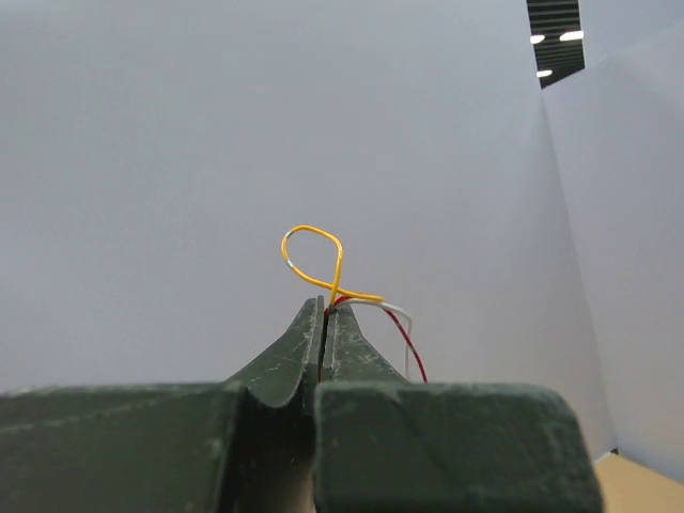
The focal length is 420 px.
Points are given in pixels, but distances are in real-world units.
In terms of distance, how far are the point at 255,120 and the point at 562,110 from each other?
717 mm

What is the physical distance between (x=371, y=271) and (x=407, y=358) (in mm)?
201

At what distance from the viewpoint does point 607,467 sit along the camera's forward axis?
1.01 meters

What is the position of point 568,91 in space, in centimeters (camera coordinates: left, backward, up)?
(-50.5, -93.8, 38.8)

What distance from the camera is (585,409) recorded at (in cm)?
104.0

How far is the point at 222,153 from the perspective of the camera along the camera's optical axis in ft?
2.22

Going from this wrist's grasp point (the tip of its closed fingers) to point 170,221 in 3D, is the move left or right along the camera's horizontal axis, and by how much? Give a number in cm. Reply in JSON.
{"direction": "left", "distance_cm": 27.0}

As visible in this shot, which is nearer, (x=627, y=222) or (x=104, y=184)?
(x=104, y=184)

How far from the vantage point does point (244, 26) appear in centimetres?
68.1

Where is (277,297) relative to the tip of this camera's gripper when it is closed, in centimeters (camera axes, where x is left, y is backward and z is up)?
(11.2, -58.0, -4.5)

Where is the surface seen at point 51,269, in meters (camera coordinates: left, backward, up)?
(0.420, -0.593, -0.011)

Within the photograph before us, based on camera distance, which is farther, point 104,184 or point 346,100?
point 346,100

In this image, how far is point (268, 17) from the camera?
0.70m

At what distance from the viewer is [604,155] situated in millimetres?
900

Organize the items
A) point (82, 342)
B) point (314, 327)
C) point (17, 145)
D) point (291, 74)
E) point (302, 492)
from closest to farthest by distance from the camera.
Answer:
1. point (302, 492)
2. point (314, 327)
3. point (17, 145)
4. point (82, 342)
5. point (291, 74)

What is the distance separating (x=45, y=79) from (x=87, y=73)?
53 millimetres

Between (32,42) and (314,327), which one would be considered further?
(32,42)

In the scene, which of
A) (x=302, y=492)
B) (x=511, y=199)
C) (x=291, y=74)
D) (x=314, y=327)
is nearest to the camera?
(x=302, y=492)

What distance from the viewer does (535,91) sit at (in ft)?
3.06

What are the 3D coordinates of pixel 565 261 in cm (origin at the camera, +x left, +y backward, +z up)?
(-52.8, -99.3, 0.3)

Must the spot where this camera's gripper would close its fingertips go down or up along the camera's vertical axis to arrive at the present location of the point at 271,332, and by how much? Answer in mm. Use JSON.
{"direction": "down", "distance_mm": 106}

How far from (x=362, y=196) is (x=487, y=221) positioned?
29.9cm

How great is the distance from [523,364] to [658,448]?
37.5 cm

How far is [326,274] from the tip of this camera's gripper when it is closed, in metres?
0.61

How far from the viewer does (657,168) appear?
2.648 ft

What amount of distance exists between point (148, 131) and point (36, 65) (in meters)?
0.16

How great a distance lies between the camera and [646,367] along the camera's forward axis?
0.94 metres
